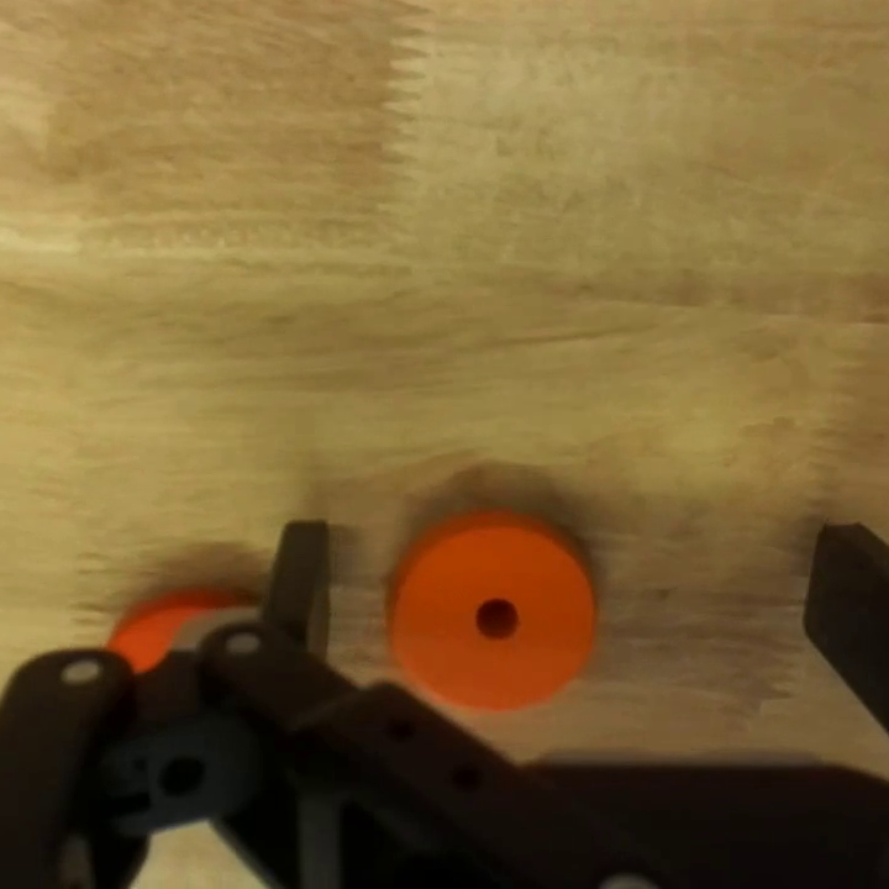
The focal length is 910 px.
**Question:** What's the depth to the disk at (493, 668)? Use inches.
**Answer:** 6.2

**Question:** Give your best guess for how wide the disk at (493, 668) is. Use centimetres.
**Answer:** 3.6

